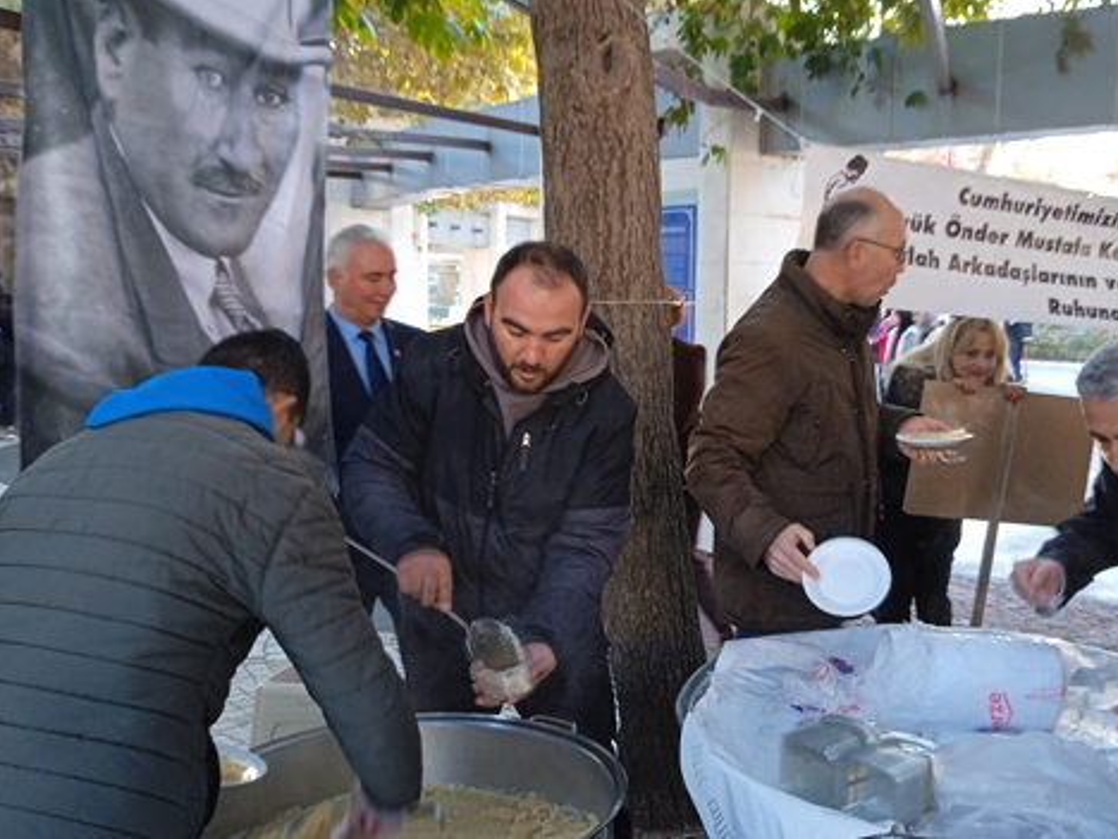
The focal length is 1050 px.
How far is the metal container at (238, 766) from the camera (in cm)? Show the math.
Endpoints: (219, 766), (267, 766)
True size ≈ 8.6 cm
Size in the image = 267 - 219 = 48 px
Depth = focal length · true size / size in the image = 1050 · 8.6 / 48 = 188.1 cm
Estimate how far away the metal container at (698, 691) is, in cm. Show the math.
Endpoints: (719, 655), (676, 714)
True size ≈ 14.1 cm
Size in the image = √((719 - 676)² + (714 - 655)²) = 73 px
Depth = focal length · true size / size in the image = 1050 · 14.1 / 73 = 202.8 cm
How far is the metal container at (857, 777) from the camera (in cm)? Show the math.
Endpoints: (780, 745), (934, 790)
True size ≈ 23.3 cm
Size in the image = √((934 - 780)² + (790 - 745)²) = 160 px
Depth = focal length · true size / size in the image = 1050 · 23.3 / 160 = 152.9 cm
